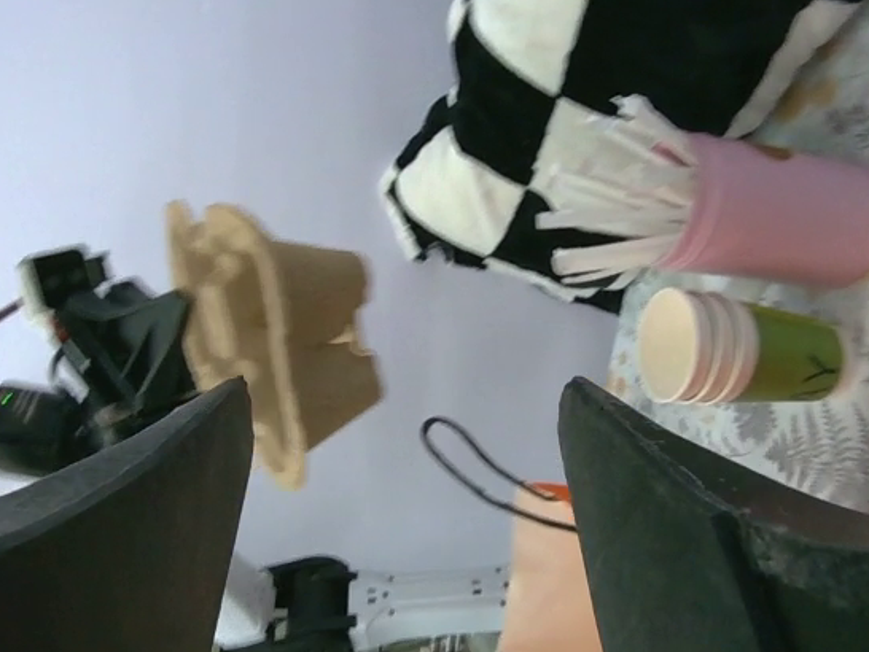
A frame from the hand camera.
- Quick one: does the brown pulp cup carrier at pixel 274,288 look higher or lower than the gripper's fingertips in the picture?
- higher
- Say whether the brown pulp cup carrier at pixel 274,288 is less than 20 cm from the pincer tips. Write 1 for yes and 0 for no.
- 1
